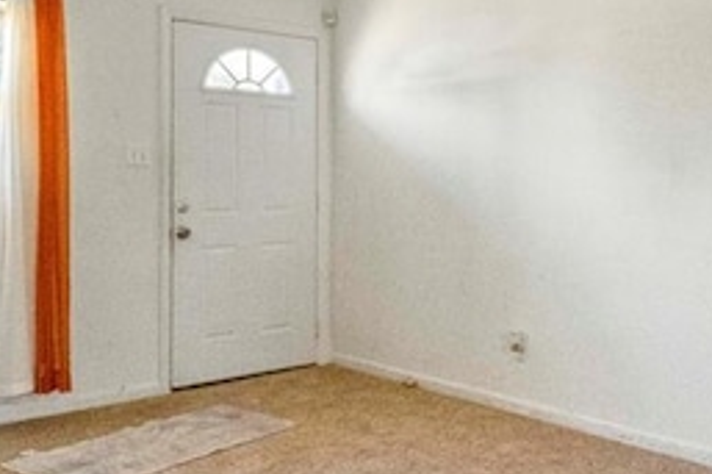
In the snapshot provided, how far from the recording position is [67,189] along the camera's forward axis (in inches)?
183

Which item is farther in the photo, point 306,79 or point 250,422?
point 306,79

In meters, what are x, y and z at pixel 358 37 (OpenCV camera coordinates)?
(0.05, -1.24, 5.43)

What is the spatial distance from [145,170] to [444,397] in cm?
204

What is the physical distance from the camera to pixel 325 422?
4330 millimetres

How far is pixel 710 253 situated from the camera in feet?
11.0

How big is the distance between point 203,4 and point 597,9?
236 centimetres

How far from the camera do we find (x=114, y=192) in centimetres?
489

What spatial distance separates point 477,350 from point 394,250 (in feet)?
2.92

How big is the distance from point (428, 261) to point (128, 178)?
165 centimetres

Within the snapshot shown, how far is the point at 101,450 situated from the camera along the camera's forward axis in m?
4.05

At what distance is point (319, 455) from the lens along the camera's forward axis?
3.80 metres

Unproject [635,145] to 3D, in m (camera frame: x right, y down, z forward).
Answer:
(1.25, -0.41, 3.67)

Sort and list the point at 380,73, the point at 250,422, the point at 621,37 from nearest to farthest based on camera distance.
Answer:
1. the point at 621,37
2. the point at 250,422
3. the point at 380,73

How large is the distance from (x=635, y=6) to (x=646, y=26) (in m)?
0.11

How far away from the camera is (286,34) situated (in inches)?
216

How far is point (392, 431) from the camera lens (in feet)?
13.5

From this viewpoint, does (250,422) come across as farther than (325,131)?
No

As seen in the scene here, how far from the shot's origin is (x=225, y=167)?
5.28m

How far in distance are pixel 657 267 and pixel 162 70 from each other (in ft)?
9.61

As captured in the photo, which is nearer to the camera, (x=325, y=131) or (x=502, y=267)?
(x=502, y=267)

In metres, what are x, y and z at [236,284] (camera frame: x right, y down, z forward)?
(-0.66, 0.27, 5.33)

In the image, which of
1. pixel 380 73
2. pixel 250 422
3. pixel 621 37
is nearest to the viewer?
pixel 621 37
